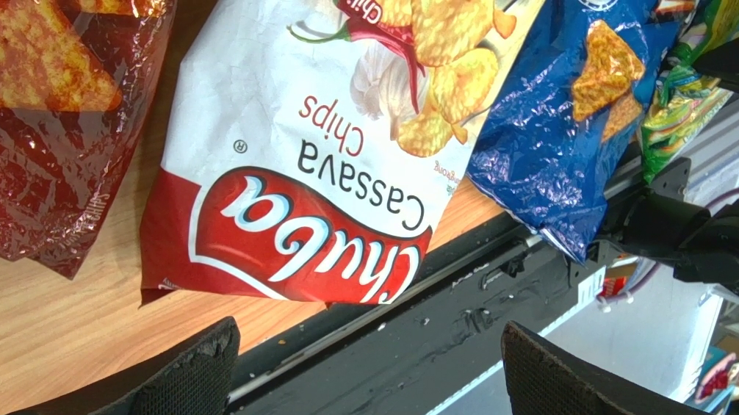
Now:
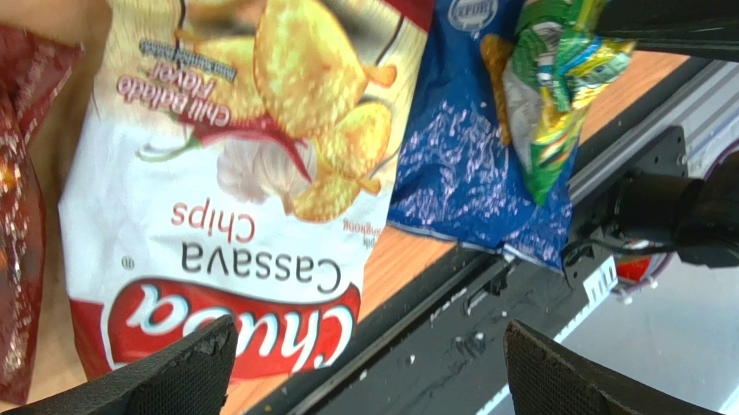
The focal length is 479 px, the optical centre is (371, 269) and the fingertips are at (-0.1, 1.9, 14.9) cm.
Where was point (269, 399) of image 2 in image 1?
[285, 334]
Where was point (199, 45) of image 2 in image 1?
out of view
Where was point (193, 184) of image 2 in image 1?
[330, 79]
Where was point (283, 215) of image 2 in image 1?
[388, 139]
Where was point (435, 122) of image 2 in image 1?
[531, 87]
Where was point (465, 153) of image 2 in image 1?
[540, 123]
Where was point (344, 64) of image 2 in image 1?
[481, 2]
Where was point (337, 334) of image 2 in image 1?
[404, 274]
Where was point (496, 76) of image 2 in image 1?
[590, 60]
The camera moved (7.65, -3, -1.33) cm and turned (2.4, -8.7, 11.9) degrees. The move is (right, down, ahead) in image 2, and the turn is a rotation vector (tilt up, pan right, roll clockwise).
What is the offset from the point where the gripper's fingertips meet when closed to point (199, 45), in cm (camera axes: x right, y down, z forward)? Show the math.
In image 1: out of view, so can't triangulate
Estimated depth ≈ 19.6 cm
Right of the camera = (x - centre x) * depth / focal length = (199 - 371) * 19.6 / 479 = -7.0 cm
Down from the camera = (y - centre y) * depth / focal length = (45 - 269) * 19.6 / 479 = -9.2 cm
Offset = (right, down, depth) - fingertips = (-7.0, -9.2, 19.6) - (-0.1, 1.9, 14.9) = (-6.9, -11.1, 4.7) cm
Between the fingers? no
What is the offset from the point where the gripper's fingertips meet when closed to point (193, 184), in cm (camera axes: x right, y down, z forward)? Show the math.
In image 1: (330, 79)
Lens distortion: small
With the camera's turn undone = (330, 79) rotated by (-2.4, 8.7, -11.9) degrees = (367, 108)
Shift in x = 367 - 193 = 174 px
Pixels from centre = 367 - 371 = -4 px
Depth = (focal length * move right - pixels from centre * move ahead) / shift = (479 * 7.65 - (-4) * (-1.33)) / 174 = (3664.35 - 5.32) / 174 = 3659.03 / 174 = 21.0 cm
Right of the camera = (x - centre x) * depth / focal length = (193 - 371) * 21.0 / 479 = -7.8 cm
Down from the camera = (y - centre y) * depth / focal length = (184 - 269) * 21.0 / 479 = -3.7 cm
Offset = (right, down, depth) - fingertips = (-7.8, -3.7, 21.0) - (-0.1, 1.9, 14.9) = (-7.7, -5.6, 6.1) cm
Between the fingers? no
